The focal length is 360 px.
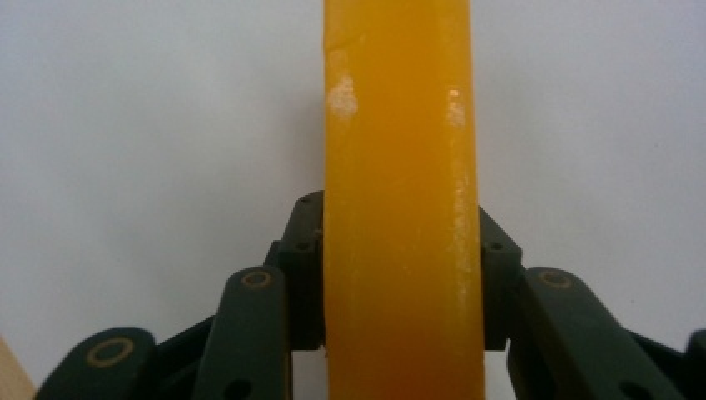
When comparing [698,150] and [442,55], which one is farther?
[698,150]

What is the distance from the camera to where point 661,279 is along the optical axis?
0.130 metres

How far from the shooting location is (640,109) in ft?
0.438

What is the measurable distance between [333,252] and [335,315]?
0.46 inches

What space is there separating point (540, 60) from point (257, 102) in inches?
4.20

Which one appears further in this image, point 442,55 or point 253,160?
point 253,160

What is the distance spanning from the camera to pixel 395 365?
0.065 m

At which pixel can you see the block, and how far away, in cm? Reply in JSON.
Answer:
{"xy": [402, 207], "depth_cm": 6.5}

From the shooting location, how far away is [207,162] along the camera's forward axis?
5.23 inches

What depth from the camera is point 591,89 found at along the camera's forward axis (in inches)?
5.27

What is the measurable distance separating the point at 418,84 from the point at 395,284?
36 millimetres

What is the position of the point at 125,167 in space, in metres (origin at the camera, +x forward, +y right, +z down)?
(0.133, -0.084, -0.012)

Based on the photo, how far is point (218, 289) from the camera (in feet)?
0.428

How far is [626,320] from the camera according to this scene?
0.425 feet

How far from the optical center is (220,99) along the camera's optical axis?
0.134 meters

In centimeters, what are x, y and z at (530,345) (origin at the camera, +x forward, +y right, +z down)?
(6.7, 3.3, 2.7)

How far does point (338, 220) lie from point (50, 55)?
14.2 cm
